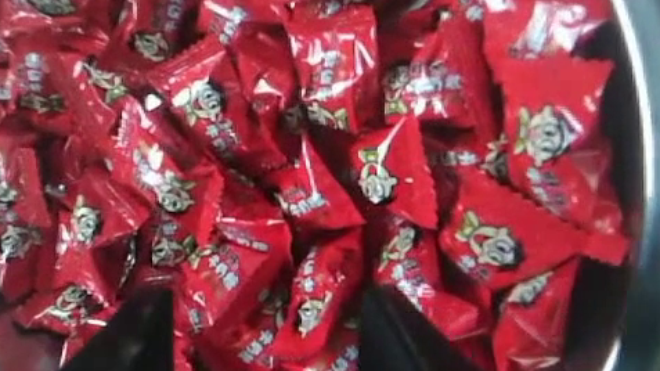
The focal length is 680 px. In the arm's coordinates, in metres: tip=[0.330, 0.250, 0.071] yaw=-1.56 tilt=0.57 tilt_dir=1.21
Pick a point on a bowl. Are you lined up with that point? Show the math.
Bowl: at (621, 308)
Where the gripper would land: (402, 239)
Offset right in the picture ≈ 0.053 m
Offset up in the picture ≈ 0.000 m
Picture right, in the arm's axes = (cos(yaw), sin(yaw)) = (cos(-1.56), sin(-1.56)) = (0.011, -1.000)
Picture up, in the arm's axes = (-sin(yaw), cos(yaw)) = (1.000, 0.011)
Move = offset right * picture right + offset up * picture up = 0.053 * (0.011, -1.000) + 0.000 * (1.000, 0.011) = (0.001, -0.053) m
Goal = tip + move = (0.330, 0.250) + (0.001, -0.053) = (0.331, 0.197) m
Length of the move = sqrt(0.001^2 + (-0.053)^2) = 0.053 m
Lined up (within 0.02 m)? 0.053 >= 0.02, so no
